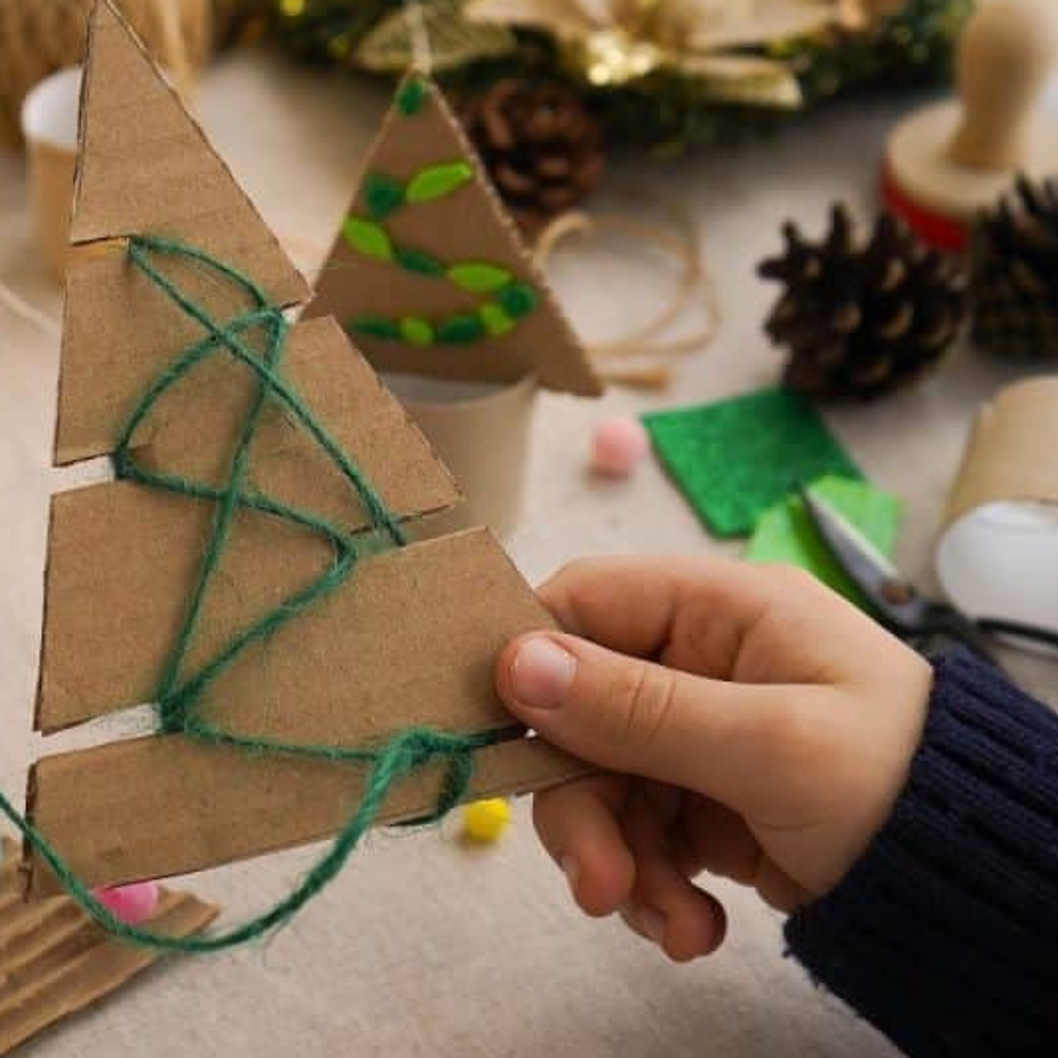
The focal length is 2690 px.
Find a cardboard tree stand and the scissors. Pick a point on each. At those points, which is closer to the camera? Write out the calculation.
Cardboard tree stand: at (165, 535), depth: about 46.0 cm
Scissors: at (969, 629), depth: about 59.1 cm
Compare the depths: 46.0 < 59.1
Closer: cardboard tree stand
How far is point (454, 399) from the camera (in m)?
0.599
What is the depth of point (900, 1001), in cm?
49.5
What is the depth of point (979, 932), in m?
0.481
